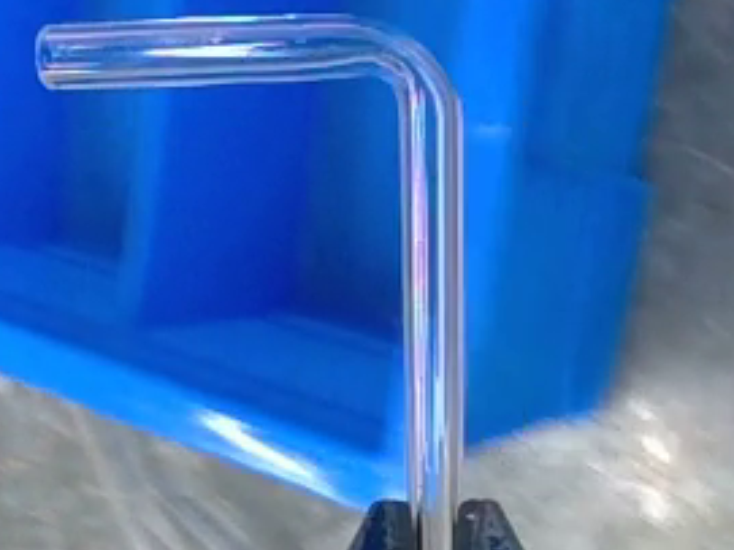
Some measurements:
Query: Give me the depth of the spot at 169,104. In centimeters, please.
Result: It's roughly 24.5 cm from the lens.
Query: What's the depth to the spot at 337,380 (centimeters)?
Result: 23.2 cm or so.
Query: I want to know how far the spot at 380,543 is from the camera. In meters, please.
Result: About 0.122 m from the camera.
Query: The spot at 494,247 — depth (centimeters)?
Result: About 18.2 cm.
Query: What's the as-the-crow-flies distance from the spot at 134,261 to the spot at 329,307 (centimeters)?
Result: About 5.6 cm.
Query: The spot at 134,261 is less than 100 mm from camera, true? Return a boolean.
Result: False
